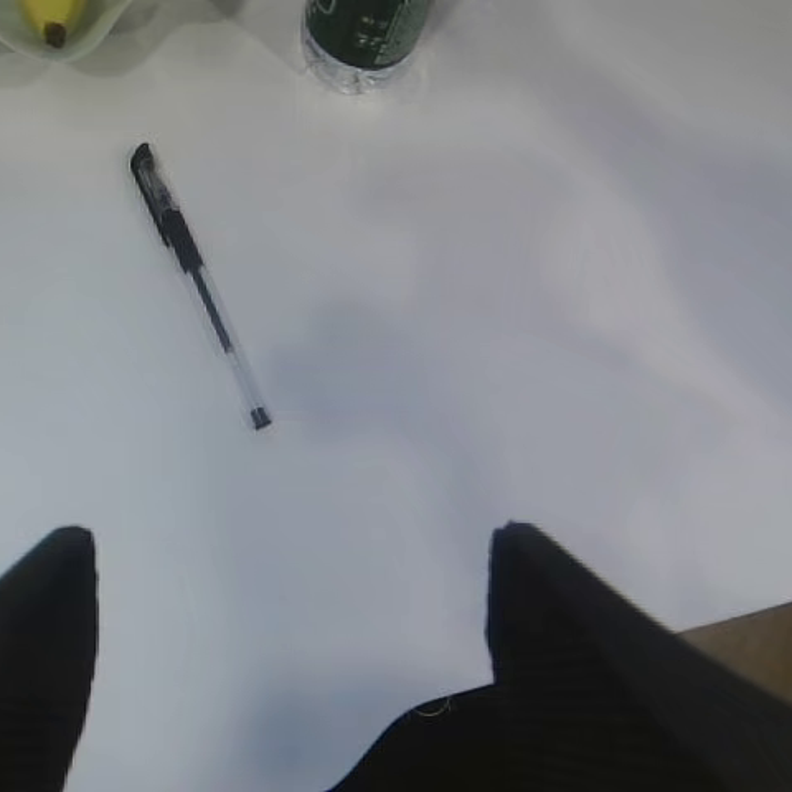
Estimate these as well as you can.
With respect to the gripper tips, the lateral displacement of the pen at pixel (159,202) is 0.062 m to the left.
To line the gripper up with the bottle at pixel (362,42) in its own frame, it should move 0.034 m to the right and 0.079 m up.
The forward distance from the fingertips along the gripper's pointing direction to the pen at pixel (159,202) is 0.292 m.
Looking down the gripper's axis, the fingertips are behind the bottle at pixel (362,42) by 0.311 m.
